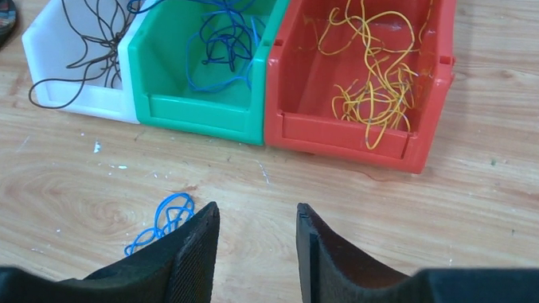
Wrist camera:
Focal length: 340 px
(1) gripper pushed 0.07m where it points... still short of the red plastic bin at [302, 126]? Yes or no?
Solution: Yes.
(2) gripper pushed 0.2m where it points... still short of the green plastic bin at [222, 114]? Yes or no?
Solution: No.
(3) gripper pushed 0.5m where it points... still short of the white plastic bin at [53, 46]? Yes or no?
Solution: No.
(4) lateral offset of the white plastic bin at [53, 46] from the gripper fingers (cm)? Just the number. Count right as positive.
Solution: -20.8
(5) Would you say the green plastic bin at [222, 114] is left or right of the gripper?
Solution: left
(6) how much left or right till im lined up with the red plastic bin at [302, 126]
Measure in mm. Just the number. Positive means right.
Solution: 28
